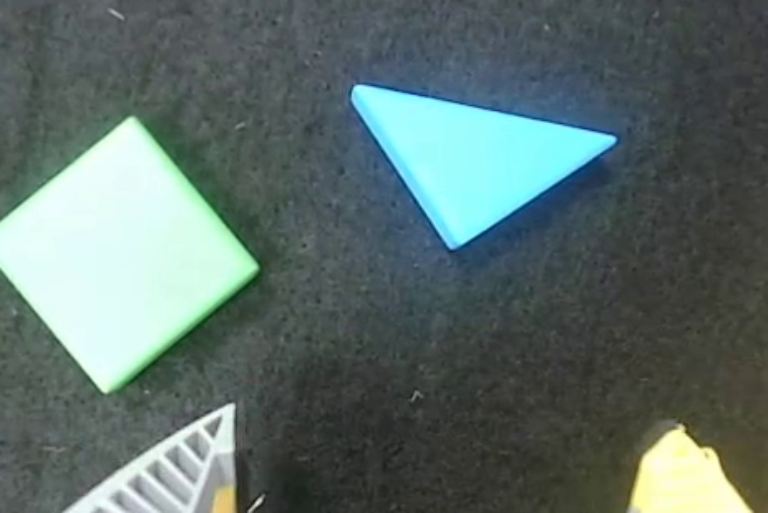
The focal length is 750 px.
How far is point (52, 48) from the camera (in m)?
0.142
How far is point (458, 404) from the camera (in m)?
0.141
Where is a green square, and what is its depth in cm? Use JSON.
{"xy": [120, 251], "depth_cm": 13.1}
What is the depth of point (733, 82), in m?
0.142
